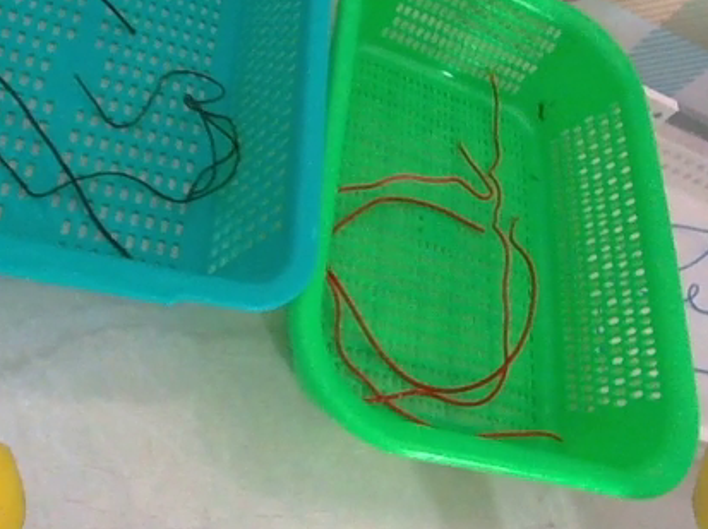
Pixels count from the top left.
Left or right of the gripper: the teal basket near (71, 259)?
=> Left.
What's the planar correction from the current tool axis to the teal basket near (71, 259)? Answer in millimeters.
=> Left: 114 millimeters / down: 60 millimeters.
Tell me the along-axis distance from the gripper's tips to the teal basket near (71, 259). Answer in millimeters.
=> 170 millimeters.
